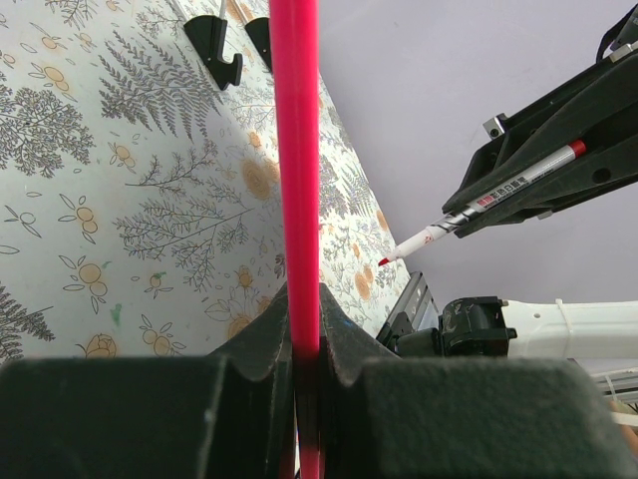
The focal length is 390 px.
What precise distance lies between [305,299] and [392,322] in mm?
512

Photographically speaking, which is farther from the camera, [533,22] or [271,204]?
[533,22]

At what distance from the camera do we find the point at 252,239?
362 millimetres

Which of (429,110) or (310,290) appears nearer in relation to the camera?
(310,290)

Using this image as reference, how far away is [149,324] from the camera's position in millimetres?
240

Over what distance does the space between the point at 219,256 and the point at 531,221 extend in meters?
0.608

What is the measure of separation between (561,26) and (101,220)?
72.3cm

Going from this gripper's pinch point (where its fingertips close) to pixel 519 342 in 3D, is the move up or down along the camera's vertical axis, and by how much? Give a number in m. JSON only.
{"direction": "down", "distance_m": 0.095}

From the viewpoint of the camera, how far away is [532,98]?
64.8 cm

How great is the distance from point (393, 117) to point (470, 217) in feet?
1.856

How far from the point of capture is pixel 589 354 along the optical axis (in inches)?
17.25

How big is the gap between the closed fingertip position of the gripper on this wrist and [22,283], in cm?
14.6

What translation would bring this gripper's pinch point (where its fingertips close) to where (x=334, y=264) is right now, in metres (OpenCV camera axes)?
(0.030, 0.009, 0.338)

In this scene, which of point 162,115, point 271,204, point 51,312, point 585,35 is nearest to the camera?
point 51,312

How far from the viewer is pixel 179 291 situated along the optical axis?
269mm

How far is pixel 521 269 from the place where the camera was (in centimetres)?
72.3

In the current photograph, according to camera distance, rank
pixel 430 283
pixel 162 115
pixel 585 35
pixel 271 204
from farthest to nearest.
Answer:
pixel 430 283, pixel 585 35, pixel 271 204, pixel 162 115

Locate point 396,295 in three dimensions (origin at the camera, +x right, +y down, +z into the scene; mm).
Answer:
(139, 86, 640)

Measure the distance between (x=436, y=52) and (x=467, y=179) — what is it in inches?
21.26

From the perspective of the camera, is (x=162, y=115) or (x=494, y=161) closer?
(x=494, y=161)

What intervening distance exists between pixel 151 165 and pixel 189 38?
7.13 inches

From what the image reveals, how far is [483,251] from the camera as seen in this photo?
741mm

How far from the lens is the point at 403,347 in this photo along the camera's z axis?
0.512 meters

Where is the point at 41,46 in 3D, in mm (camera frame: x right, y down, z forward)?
(-172, -125, 246)

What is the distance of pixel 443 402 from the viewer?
0.031m

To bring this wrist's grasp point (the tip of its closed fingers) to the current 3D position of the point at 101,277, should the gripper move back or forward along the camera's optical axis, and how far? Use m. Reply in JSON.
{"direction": "forward", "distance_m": 0.075}

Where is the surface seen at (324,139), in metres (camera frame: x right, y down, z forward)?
(0.021, -0.165, 0.621)
